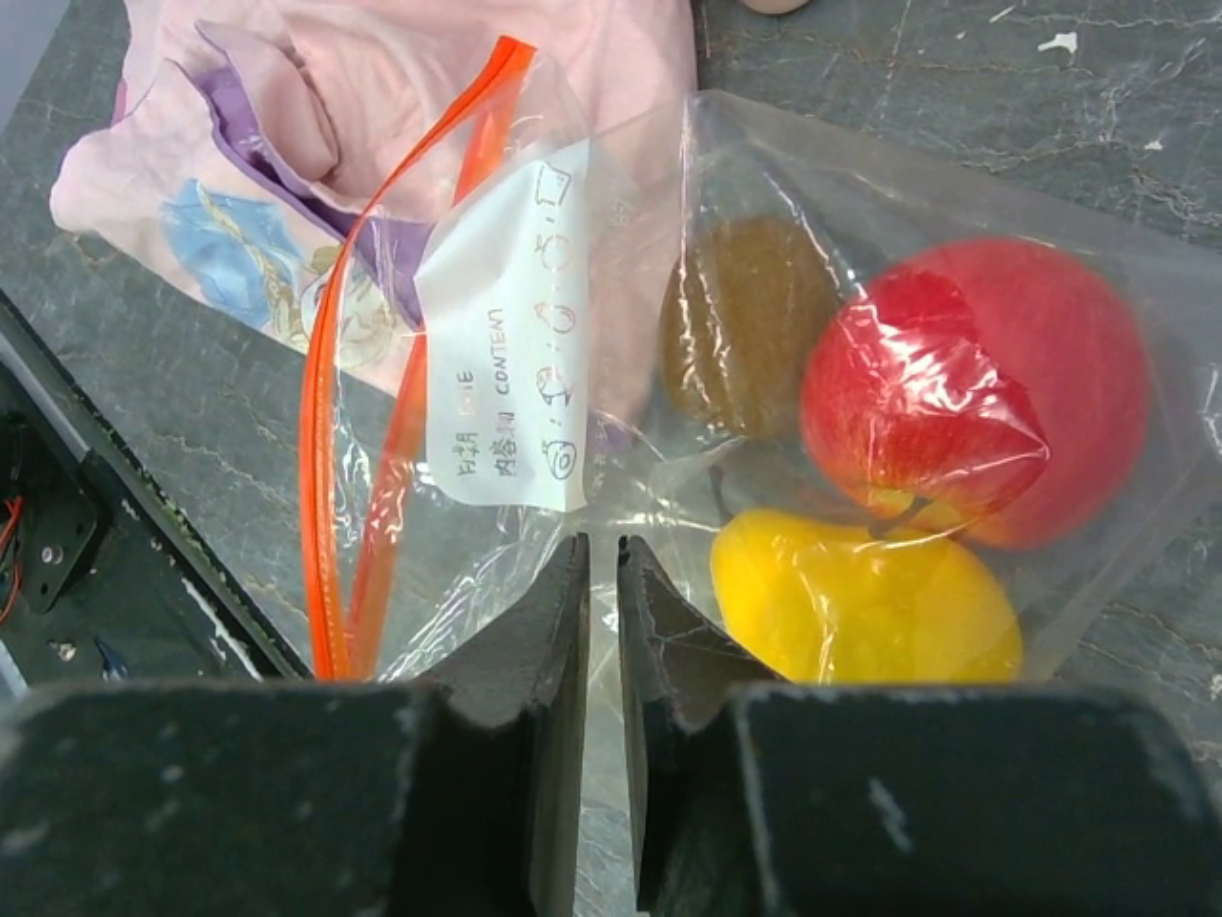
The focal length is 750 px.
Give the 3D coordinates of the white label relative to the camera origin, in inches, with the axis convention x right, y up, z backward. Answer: (-1.1, 1.9, -7.8)
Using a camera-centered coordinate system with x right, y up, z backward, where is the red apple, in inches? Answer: (3.0, 0.6, -6.1)
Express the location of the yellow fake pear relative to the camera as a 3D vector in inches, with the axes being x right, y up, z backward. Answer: (2.0, -1.3, -6.8)
